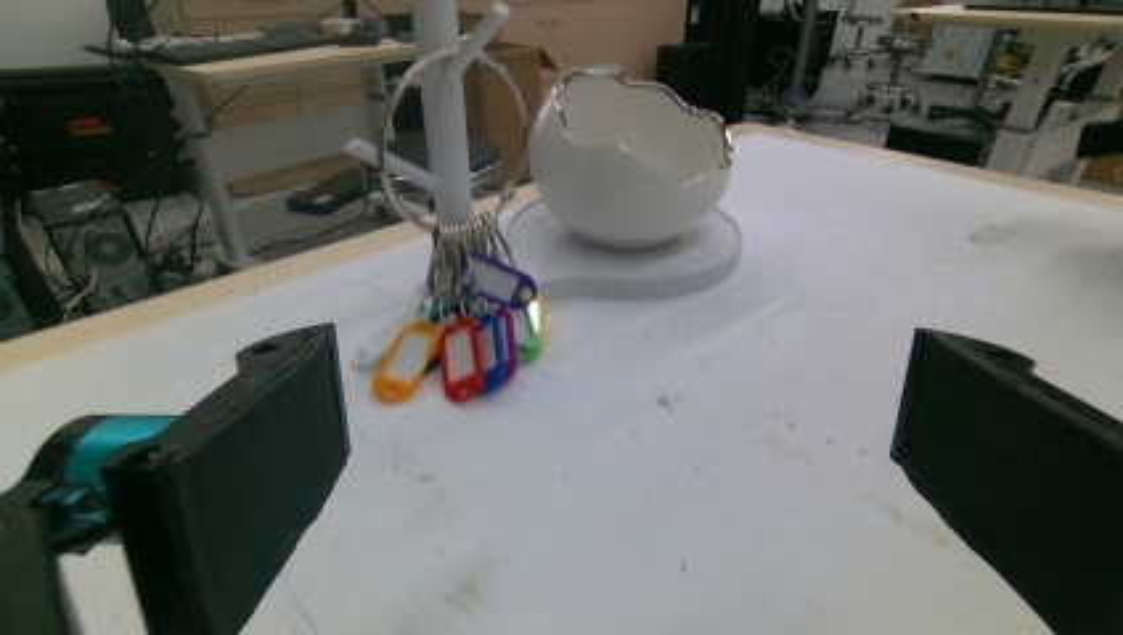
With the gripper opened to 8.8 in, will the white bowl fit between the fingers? Yep.
